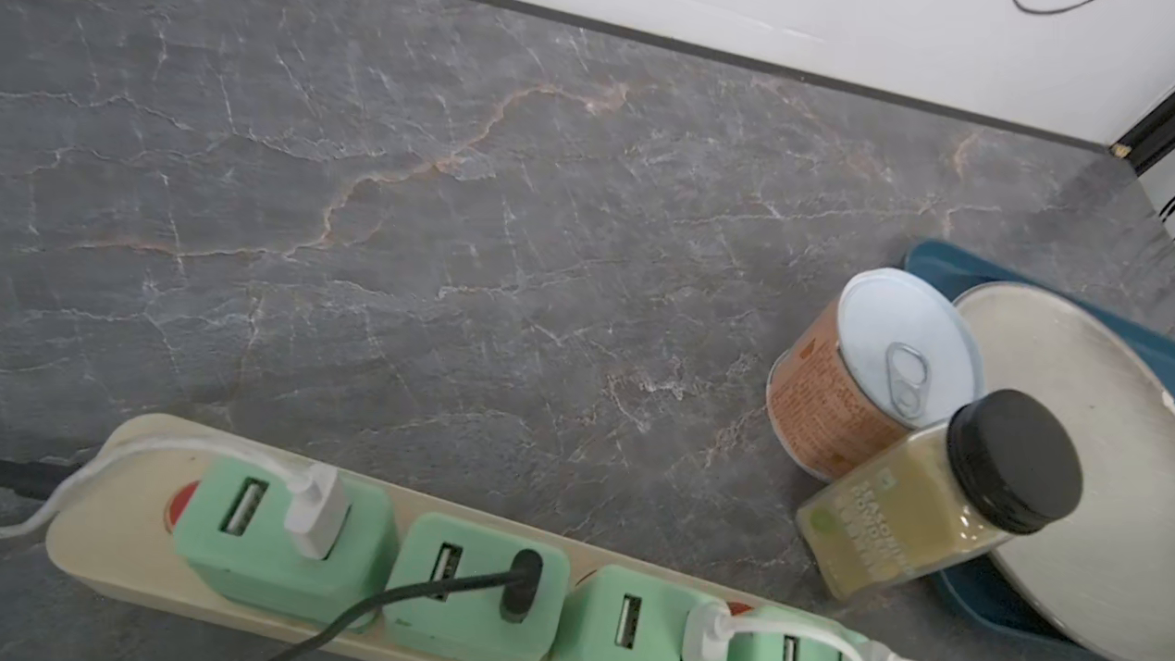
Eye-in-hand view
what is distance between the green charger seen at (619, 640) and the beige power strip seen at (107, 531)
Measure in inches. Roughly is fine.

6 inches

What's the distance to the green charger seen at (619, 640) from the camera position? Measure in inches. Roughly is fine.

6 inches

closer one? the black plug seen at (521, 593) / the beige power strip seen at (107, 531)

the black plug

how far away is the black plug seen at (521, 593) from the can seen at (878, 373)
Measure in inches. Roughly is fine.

7 inches

